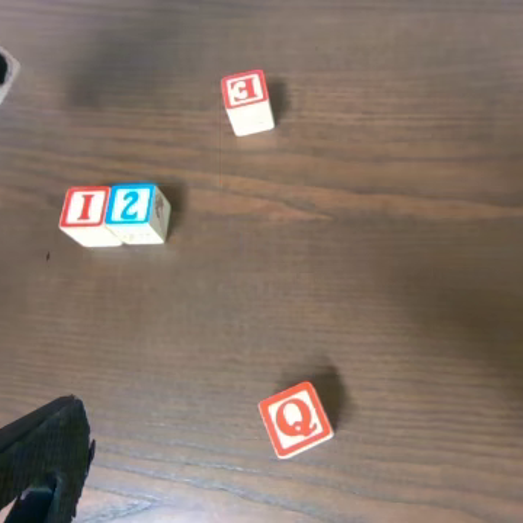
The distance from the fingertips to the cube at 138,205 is 0.241 metres.
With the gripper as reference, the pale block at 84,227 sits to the left.
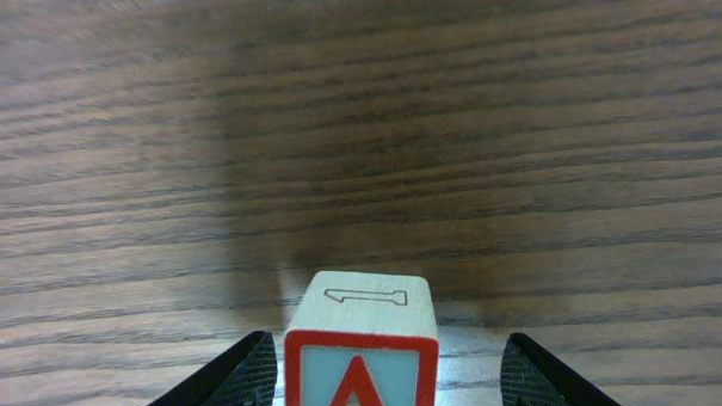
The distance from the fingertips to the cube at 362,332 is 0.024 metres.
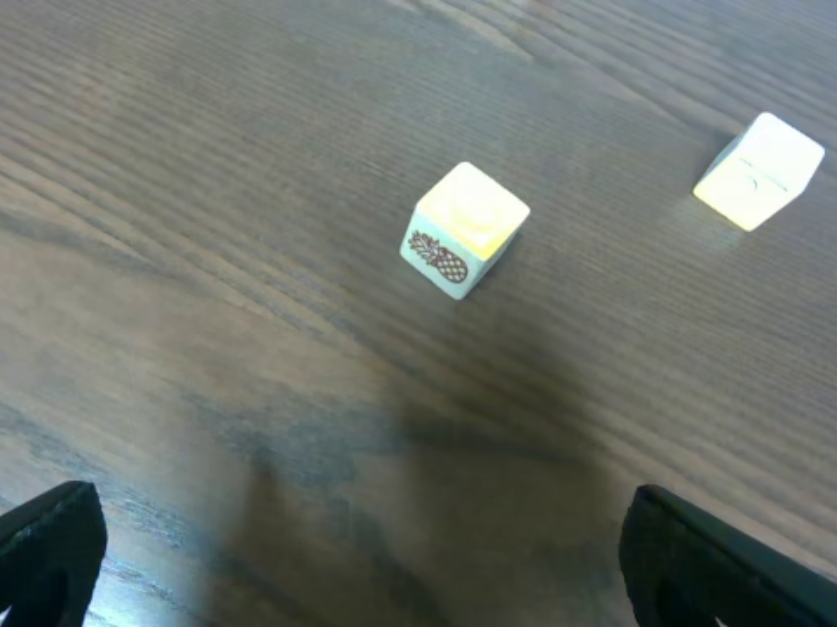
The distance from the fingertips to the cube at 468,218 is 0.115 metres.
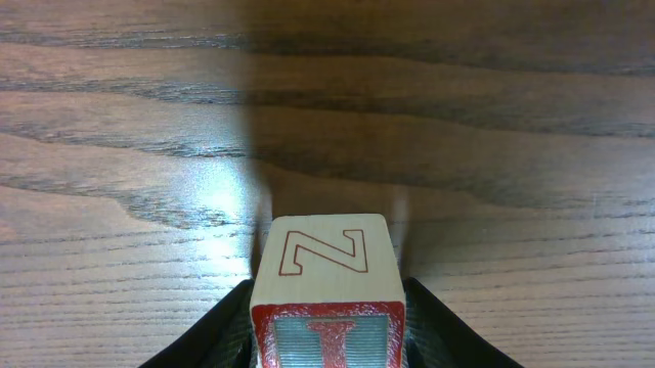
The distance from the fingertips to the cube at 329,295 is 0.030 metres.
